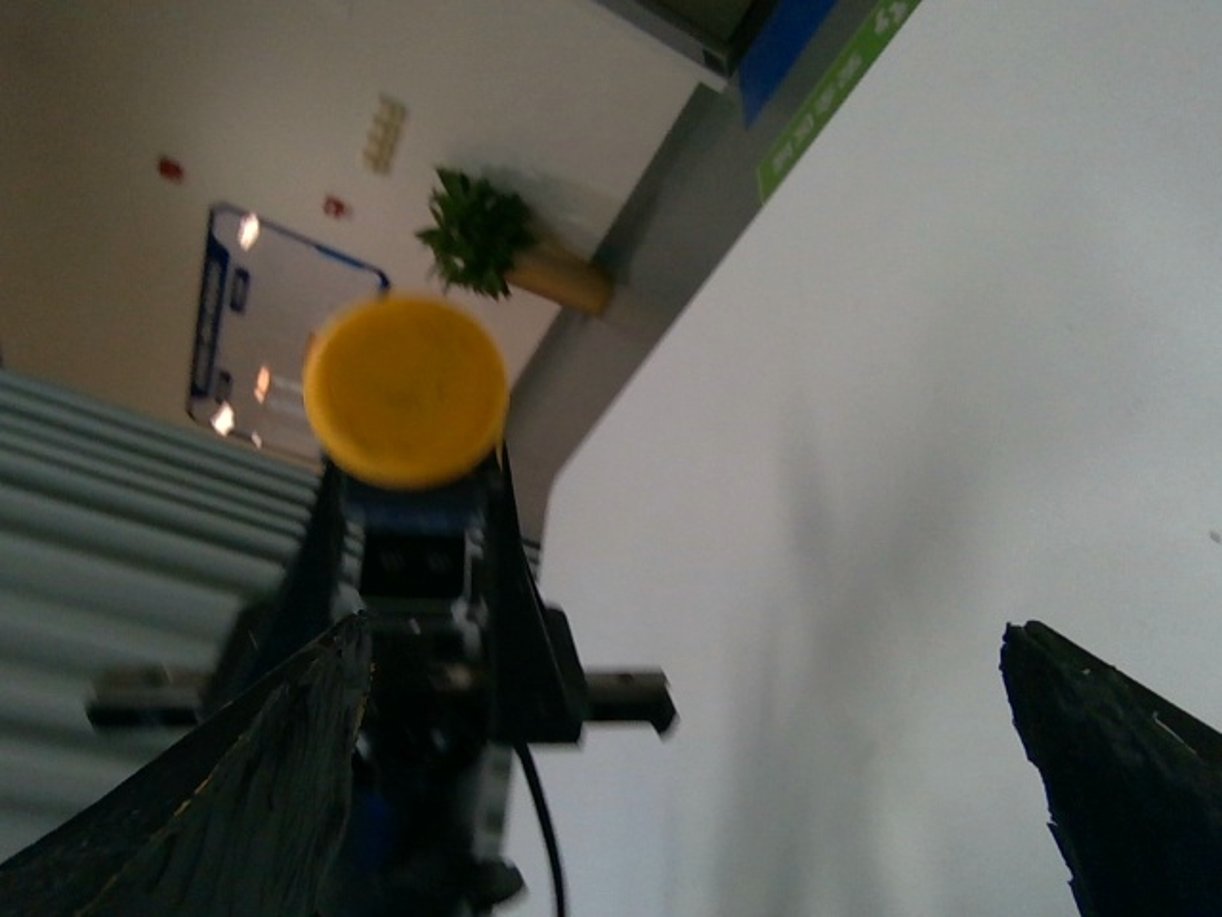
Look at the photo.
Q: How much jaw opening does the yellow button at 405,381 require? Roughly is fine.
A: 3 centimetres
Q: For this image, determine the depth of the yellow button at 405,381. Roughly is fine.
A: 13 centimetres
